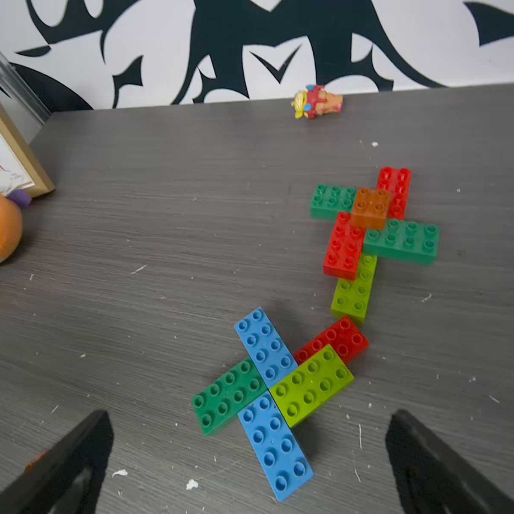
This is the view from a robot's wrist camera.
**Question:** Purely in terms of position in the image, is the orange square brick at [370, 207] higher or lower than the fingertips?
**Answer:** The orange square brick at [370, 207] is higher in the image.

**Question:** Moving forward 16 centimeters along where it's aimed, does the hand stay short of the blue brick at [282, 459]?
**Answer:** no

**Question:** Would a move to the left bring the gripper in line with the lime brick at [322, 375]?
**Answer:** no

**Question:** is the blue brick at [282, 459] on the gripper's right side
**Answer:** yes

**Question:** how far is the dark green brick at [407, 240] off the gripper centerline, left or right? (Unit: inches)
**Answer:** For the dark green brick at [407, 240]: 5.7 inches to the right.

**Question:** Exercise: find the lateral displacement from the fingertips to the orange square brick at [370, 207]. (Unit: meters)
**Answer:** Looks like 0.111 meters to the right.

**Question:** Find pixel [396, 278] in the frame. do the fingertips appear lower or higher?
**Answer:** The fingertips are lower in the frame.

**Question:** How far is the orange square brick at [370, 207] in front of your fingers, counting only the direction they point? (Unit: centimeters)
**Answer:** 21.1 centimeters.

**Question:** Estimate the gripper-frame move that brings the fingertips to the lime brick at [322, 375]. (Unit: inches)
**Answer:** The fingertips will meet the lime brick at [322, 375] after a gripper-frame move of 2.1 inches to the right, 3.9 inches down and 4.3 inches forward.

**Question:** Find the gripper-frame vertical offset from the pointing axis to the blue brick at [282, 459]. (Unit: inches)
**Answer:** The gripper's vertical error to the blue brick at [282, 459], expressed in its own frame, is 5.4 inches down.

